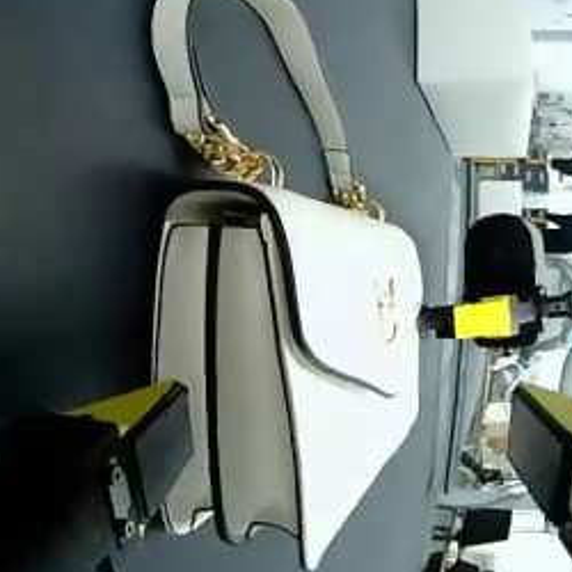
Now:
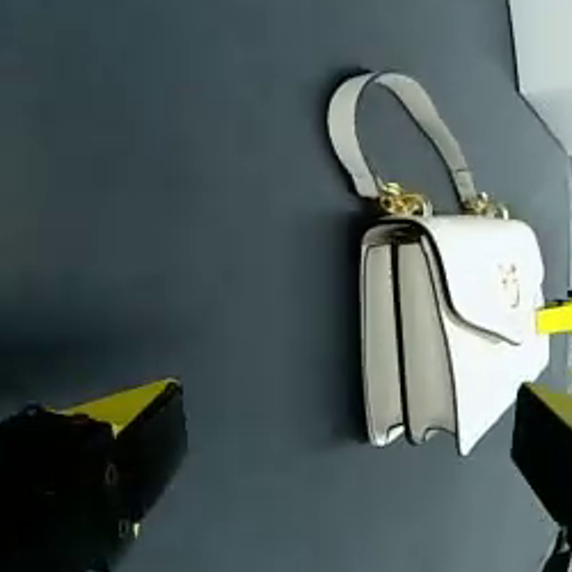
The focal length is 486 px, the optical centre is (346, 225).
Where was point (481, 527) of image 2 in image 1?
[362, 545]
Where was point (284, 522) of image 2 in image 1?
out of view
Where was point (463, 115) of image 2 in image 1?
[358, 92]
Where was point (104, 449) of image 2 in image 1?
on the gripper
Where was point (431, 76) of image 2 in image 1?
[331, 42]
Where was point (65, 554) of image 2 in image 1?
on the gripper
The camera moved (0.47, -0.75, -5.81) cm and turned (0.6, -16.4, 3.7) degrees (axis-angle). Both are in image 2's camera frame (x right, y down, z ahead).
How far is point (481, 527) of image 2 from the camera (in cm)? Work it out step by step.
Same point in image 1: (362, 545)
Lens distortion: too large to triangulate
Depth by eye ≈ 46.3 cm
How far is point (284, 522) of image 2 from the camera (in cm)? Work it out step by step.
Same point in image 1: out of view, so can't triangulate
Depth by eye ≈ 22.1 cm
